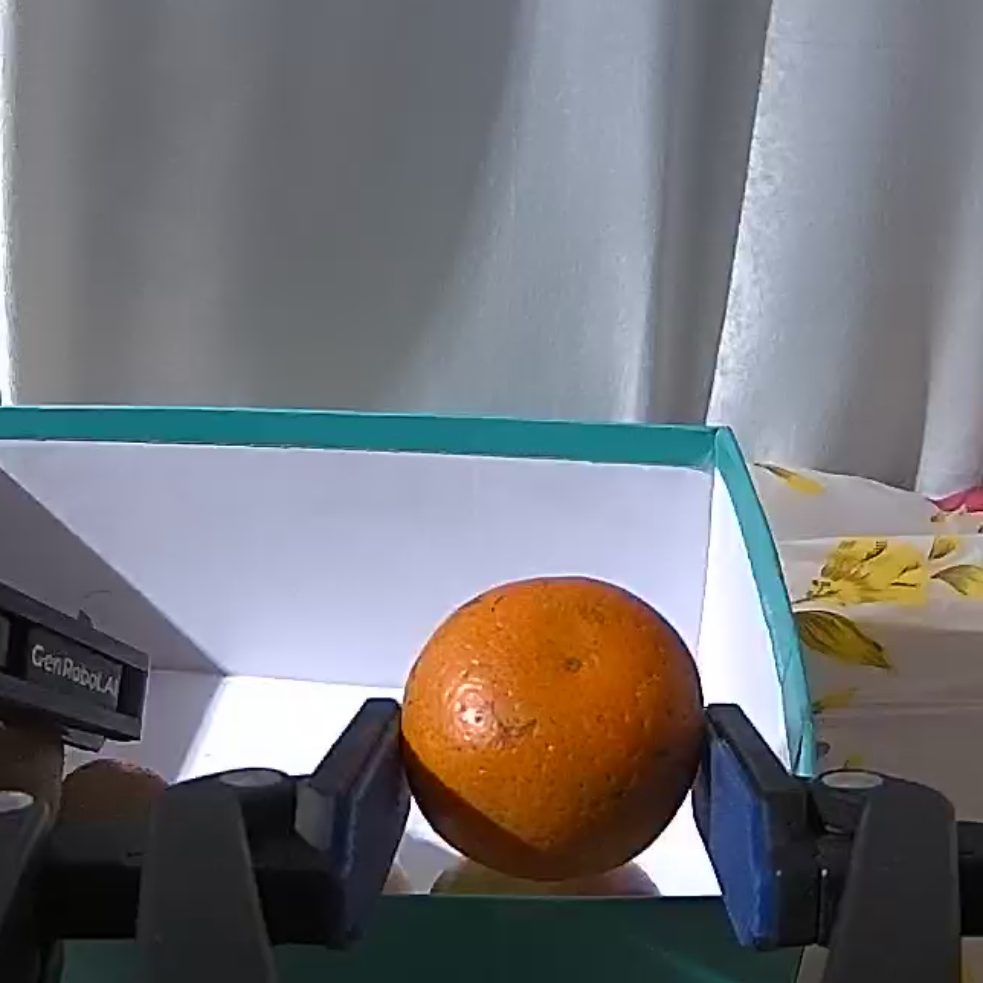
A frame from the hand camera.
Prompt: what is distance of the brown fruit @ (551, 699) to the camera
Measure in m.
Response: Looks like 0.122 metres.

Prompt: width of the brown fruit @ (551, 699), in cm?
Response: I'd say 3.4 centimetres.

